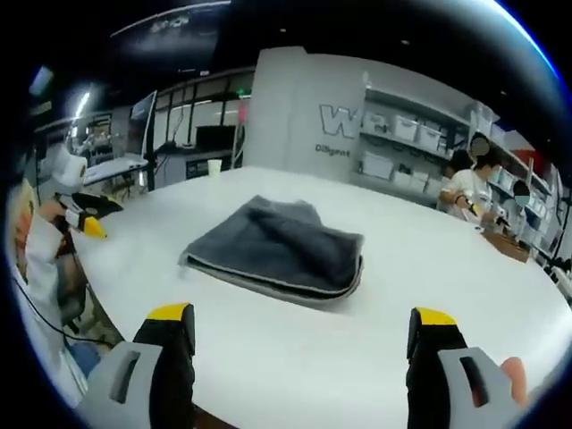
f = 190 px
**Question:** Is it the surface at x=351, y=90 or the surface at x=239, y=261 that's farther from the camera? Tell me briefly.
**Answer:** It would be the surface at x=351, y=90.

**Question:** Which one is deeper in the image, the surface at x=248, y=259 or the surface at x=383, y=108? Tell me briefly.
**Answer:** My answer is the surface at x=383, y=108.

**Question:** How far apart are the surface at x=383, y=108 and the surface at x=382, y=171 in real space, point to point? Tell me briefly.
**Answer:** I'd say 1.00 metres.

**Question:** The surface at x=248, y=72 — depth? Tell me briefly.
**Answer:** The depth is 2.70 metres.

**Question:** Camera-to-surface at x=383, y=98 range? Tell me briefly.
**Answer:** Estimated at 1.86 metres.

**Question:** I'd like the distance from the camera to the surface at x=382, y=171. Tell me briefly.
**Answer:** The surface at x=382, y=171 sits about 2.21 metres away.

